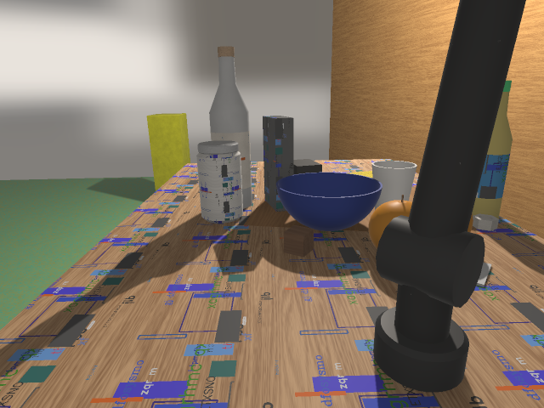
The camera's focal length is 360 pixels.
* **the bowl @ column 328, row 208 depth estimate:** 52.8 centimetres.
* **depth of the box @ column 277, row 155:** 65.7 centimetres.
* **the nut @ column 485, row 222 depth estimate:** 57.5 centimetres.
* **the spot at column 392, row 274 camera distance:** 27.0 centimetres.
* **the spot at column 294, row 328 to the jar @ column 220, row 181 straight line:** 32.4 centimetres.
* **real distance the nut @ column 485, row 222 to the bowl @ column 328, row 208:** 26.6 centimetres.
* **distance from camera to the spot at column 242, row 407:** 26.0 centimetres.
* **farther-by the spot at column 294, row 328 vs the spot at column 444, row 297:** 10.1 centimetres.
